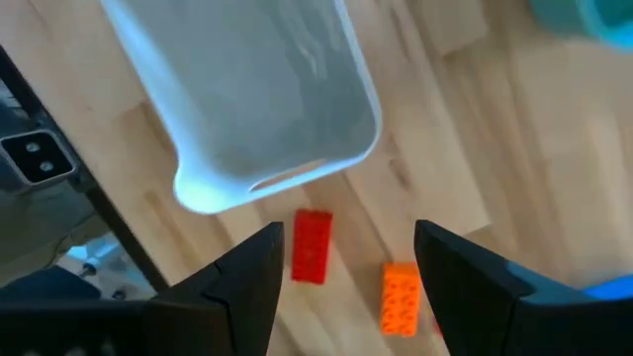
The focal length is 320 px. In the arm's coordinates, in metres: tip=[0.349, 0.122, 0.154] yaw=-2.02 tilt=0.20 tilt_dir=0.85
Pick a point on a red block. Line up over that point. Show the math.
Red block: pixel (312, 245)
Going straight down, the gripper lands at: (373, 142)
Error right in the image ≈ -0.049 m
Error up in the image ≈ -0.090 m
Image right, in the arm's axes = (cos(yaw), sin(yaw)) = (cos(-2.02), sin(-2.02)) = (-0.434, -0.901)
Image up, in the arm's axes = (-sin(yaw), cos(yaw)) = (0.901, -0.434)
Move = error right × image right + error up × image up = -0.049 × (-0.434, -0.901) + (-0.090) × (0.901, -0.434) = (-0.060, 0.083) m
Goal = tip + move = (0.349, 0.122) + (-0.060, 0.083) = (0.289, 0.205) m
Length of the move = √((-0.060)² + 0.083²) = 0.102 m
Lined up before moving (within 0.02 m)? 0.102 ≥ 0.02, so no
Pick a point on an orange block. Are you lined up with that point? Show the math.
Orange block: pixel (402, 295)
Going straight down, the gripper lands at: (373, 142)
Error right in the image ≈ 0.032 m
Error up in the image ≈ -0.130 m
Image right, in the arm's axes = (cos(yaw), sin(yaw)) = (cos(-2.02), sin(-2.02)) = (-0.434, -0.901)
Image up, in the arm's axes = (-sin(yaw), cos(yaw)) = (0.901, -0.434)
Move = error right × image right + error up × image up = 0.032 × (-0.434, -0.901) + (-0.130) × (0.901, -0.434) = (-0.131, 0.028) m
Goal = tip + move = (0.349, 0.122) + (-0.131, 0.028) = (0.218, 0.150) m
Length of the move = √((-0.131)² + 0.028²) = 0.134 m
Lined up (within 0.02 m)? 0.134 ≥ 0.02, so no
